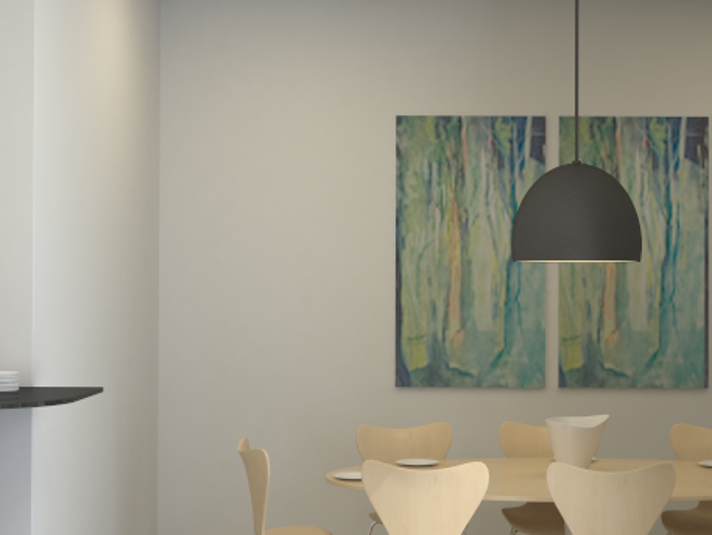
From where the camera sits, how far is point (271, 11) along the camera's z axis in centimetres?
770

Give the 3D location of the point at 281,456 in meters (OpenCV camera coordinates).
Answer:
(-0.41, 1.04, 7.68)

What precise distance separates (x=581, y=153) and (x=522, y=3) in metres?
0.90

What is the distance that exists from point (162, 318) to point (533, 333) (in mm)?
2059

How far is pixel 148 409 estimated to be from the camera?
293 inches

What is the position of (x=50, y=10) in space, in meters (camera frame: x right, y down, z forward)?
(-1.19, -1.01, 5.46)

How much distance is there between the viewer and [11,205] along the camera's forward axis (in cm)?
524

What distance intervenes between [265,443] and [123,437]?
1.08 metres

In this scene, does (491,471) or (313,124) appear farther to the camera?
(313,124)

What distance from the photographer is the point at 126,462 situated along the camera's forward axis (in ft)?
22.6

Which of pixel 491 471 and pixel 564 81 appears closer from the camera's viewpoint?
pixel 491 471

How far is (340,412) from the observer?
7.66 metres

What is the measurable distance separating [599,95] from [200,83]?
87.4 inches

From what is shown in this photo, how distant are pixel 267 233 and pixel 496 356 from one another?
1.44m

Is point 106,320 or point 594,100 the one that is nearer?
point 106,320

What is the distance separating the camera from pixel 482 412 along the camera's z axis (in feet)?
25.0

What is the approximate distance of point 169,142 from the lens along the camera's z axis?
25.3 feet

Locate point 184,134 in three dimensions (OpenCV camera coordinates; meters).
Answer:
(-0.95, -0.74, 7.72)

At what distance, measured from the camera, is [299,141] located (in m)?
7.69

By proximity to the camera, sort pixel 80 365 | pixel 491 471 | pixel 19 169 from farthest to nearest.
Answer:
pixel 491 471
pixel 80 365
pixel 19 169

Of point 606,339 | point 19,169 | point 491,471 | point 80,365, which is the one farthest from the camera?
point 606,339

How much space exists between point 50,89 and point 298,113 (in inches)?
94.4

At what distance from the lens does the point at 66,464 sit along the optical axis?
5.73m
